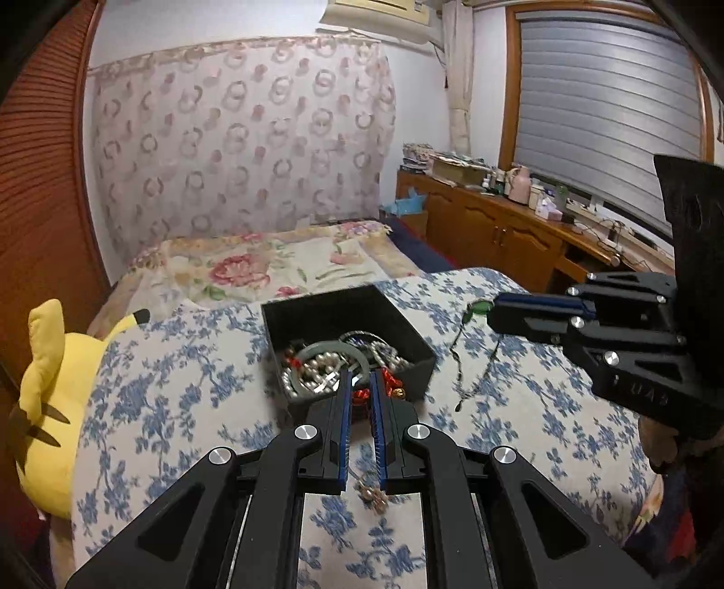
Q1. Depth estimate for the point at 493,344, please.
A1. ~327mm

Q2. Tell which is farther away: the point at 326,523 or the point at 258,138.
A2. the point at 258,138

Q3. what is distance of the point at 379,279 to the camera
A3. ~1021mm

Q4. So is the point at 321,183 further from the camera than 3000mm, would you say?
A4. no

Q5. quick q: the point at 414,390 under 100mm from the cam?
A5. no

Q6. please estimate depth for the point at 141,384
A6. ~229mm

Q7. I'd like to know the distance between the point at 326,523 and the point at 258,138.
A7. ~2082mm

